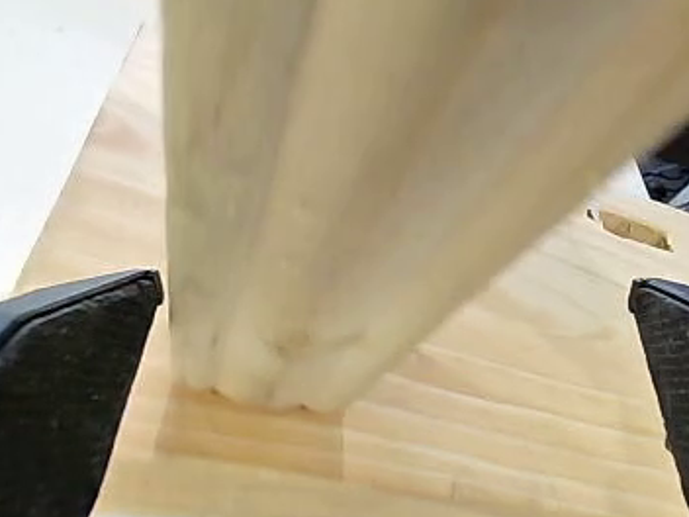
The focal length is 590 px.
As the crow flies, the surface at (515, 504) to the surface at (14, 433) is 12.0 cm.
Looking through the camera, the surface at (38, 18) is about 22.0 cm away.
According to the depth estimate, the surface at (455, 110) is 6.6 cm from the camera.
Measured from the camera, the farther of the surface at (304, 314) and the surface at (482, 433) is the surface at (482, 433).
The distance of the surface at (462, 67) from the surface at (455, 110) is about 0.5 cm.
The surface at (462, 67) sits 6.2 cm from the camera.
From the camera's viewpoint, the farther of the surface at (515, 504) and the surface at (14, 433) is the surface at (515, 504).
